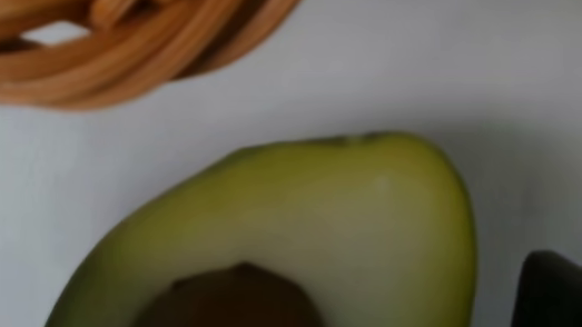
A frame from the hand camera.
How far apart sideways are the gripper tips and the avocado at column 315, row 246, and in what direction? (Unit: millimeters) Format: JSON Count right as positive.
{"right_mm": 11}
